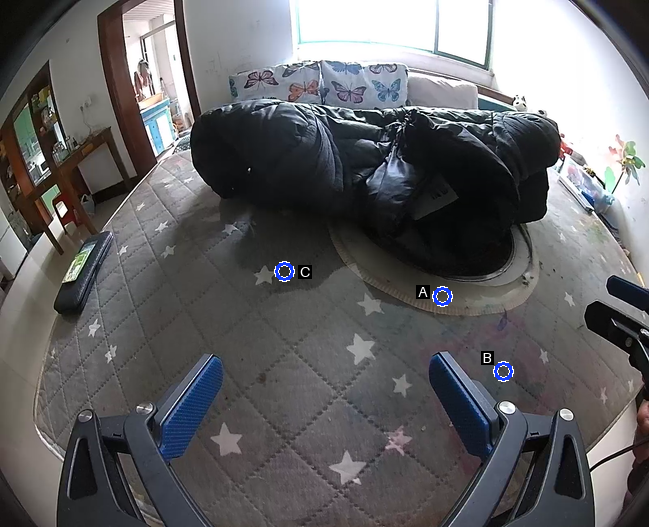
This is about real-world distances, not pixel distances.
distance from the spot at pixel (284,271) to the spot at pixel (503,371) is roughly 23.6 cm
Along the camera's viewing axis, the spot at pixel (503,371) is 17.2 cm out.
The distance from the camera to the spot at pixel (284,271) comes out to 24.9 cm.
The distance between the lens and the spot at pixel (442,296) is 22.5 cm.
